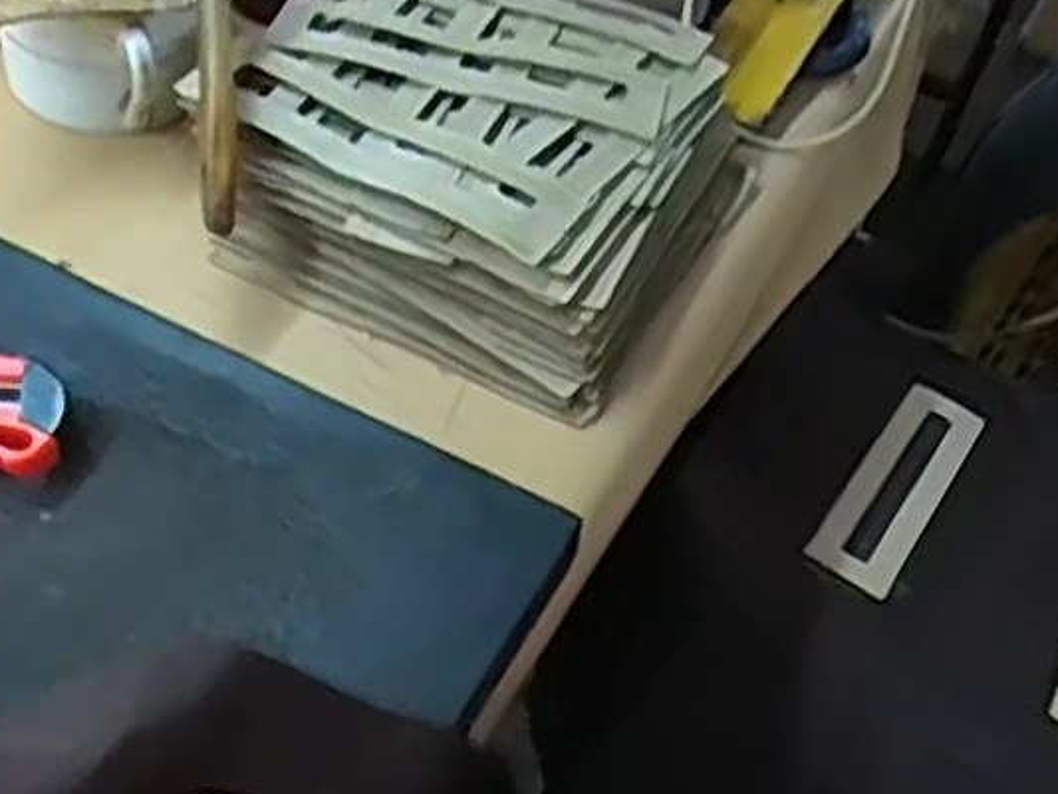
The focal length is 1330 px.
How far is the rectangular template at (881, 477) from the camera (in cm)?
67.4
